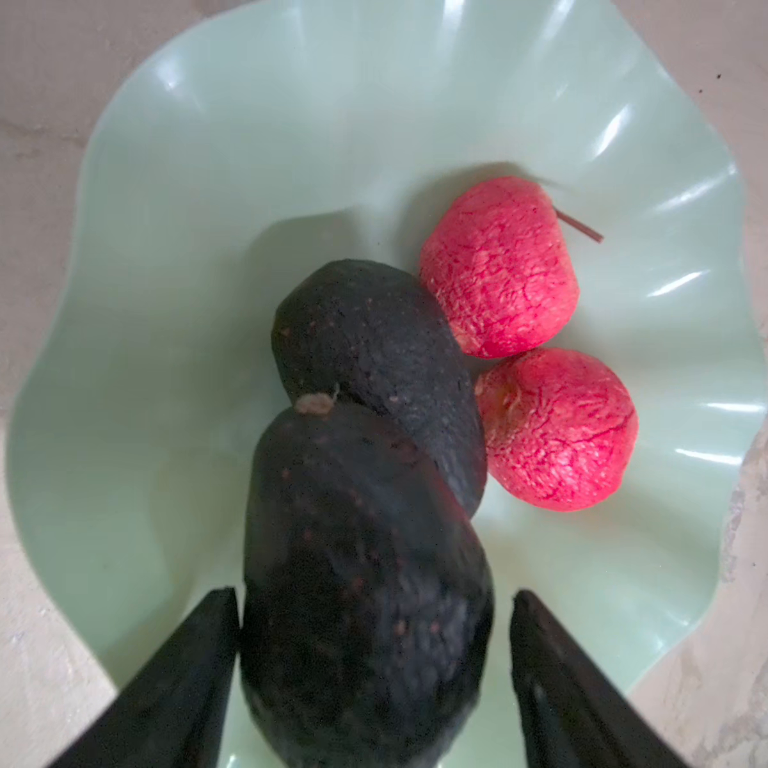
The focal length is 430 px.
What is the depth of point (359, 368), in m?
0.12
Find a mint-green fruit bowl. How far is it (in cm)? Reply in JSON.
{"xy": [289, 142], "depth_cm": 11.2}
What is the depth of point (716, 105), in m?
0.23
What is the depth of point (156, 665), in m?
0.07
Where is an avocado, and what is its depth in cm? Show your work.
Position in the image: (362, 337)
Edge pixels: (288, 295), (481, 421)
Span in the image = √((481 − 288)² + (421 − 295)²) = 230 px
Real span ≈ 6.8 cm
Depth = focal length × real span / span in the image = 430 × 6.8 / 230 = 12.7 cm
